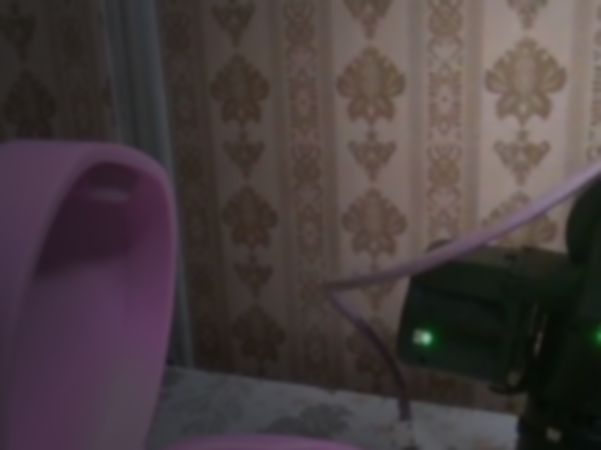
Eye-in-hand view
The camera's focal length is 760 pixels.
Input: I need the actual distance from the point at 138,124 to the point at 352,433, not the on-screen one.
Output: Approximately 15.9 in.
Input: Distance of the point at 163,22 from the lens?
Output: Maybe 31.9 in.
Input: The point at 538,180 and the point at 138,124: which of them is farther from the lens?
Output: That's the point at 138,124.
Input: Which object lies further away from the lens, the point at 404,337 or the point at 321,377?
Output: The more distant is the point at 321,377.
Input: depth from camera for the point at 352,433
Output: 26.1 in from the camera.
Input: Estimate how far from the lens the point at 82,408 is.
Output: It's roughly 3.5 in from the lens.
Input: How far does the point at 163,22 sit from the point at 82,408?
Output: It comes to 30.3 in.
